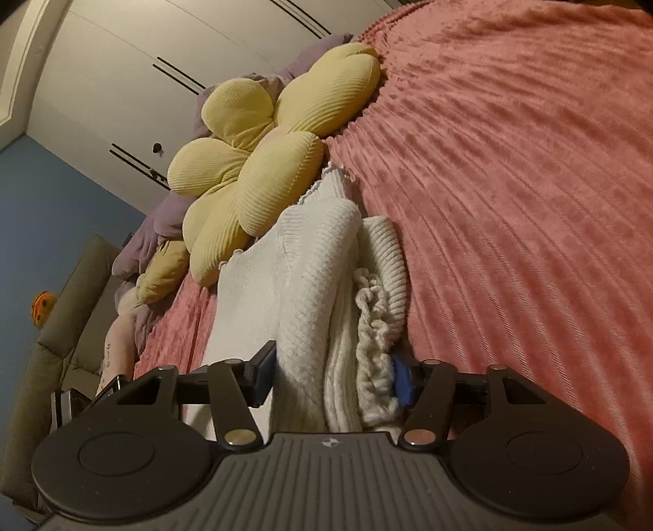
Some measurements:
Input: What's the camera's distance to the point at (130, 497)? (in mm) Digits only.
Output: 32
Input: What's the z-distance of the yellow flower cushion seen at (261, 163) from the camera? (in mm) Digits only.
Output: 355
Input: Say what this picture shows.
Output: A gripper is at a folded white knitted cloth on a pink ribbed cover, with yellow petal-shaped cushions behind it.
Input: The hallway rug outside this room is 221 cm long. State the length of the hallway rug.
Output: 221 cm
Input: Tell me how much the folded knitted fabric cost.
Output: I can't tell its price from the photo.
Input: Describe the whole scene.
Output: The tilted view shows a bed-like surface with a ribbed pink cover, a folded white knit and yellow petal-shaped cushions on it. A black gripper reaches in from the bottom edge. White cabinet doors, a blue wall and a dark greenish-grey padded piece of furniture are in the background.
